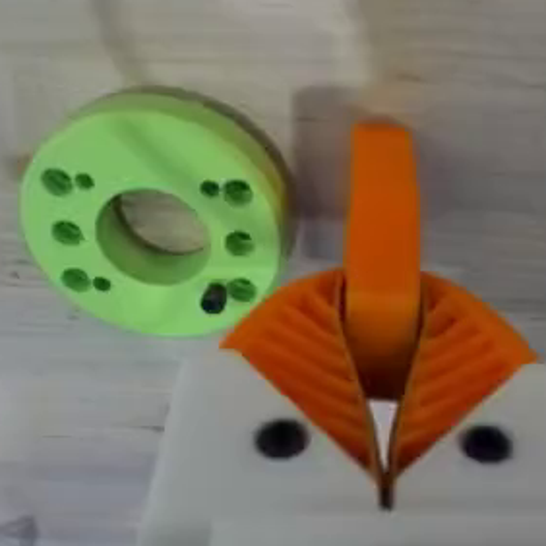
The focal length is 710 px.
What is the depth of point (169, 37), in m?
0.22
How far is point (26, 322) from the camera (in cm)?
28.3
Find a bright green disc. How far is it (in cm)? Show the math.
Location: (150, 140)
Edge pixels: (22, 214), (287, 214)
Apparent size = 287 − 22 = 265 px
Actual size ≈ 8.7 cm
Depth = focal length × actual size ÷ apparent size = 710 × 8.7 ÷ 265 = 23.3 cm
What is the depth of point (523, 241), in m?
0.26
